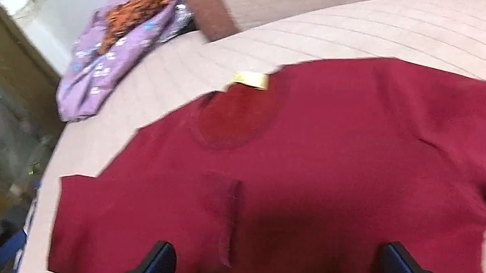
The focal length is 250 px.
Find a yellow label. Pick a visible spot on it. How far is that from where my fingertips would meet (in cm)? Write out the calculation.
Where the fingertips would meet: at (278, 240), depth ≈ 12.9 cm
Yellow label: at (250, 80), depth ≈ 24.4 cm
Ahead = object depth − fingertip depth = 24.4 − 12.9 = 11.5 cm
Right of the fingertips ≈ -2.7 cm
Down from the fingertips ≈ -12.8 cm
Total distance = √(ahead² + right² + down²) = √(11.5² + (-2.7)² + (-12.8)²) = 17.4 cm
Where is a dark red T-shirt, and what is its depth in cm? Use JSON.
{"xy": [314, 156], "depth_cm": 18.0}
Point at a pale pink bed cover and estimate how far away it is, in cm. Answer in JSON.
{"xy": [458, 28], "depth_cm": 20.4}
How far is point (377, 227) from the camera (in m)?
0.126
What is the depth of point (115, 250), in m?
0.187
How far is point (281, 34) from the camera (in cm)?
32.6
